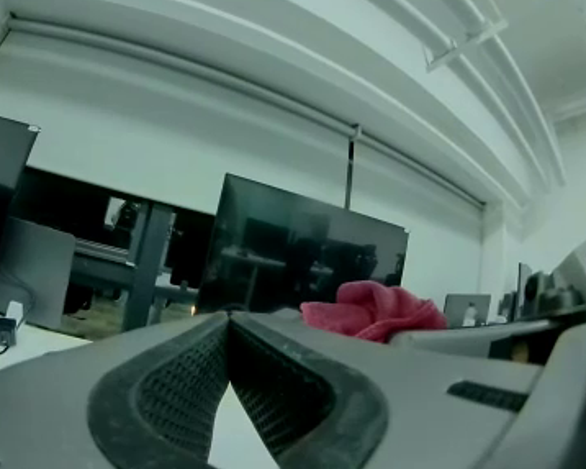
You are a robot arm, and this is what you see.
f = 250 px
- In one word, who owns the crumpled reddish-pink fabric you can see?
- Unknown
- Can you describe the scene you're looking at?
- I'm looking across a room that seems to be an office or lab, with my dark, textured gripper fingers in the foreground. Beyond them are some crumpled fabric and several screens. Pale blinds cover much of the windows, and pipes run along the ceiling.
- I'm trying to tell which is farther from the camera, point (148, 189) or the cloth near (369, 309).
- Point (148, 189).
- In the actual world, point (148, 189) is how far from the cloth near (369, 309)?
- 79.8 centimetres.
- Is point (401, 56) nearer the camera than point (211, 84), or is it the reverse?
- Point (211, 84).
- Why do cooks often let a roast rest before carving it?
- So it keeps more of its juices.
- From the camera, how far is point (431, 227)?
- 164.0 centimetres.
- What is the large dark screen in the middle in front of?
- A window with pale blinds.
